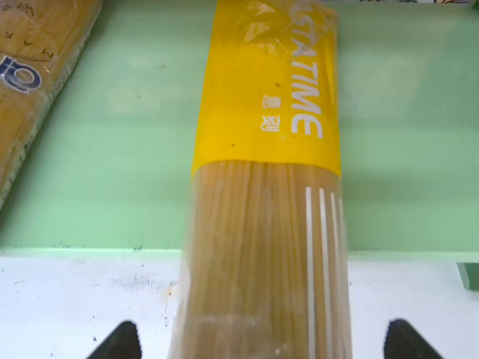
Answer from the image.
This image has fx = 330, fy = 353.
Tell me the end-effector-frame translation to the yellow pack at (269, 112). Right by 0.005 m, up by 0.031 m, forward by 0.088 m
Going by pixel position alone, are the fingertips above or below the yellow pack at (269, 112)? Below
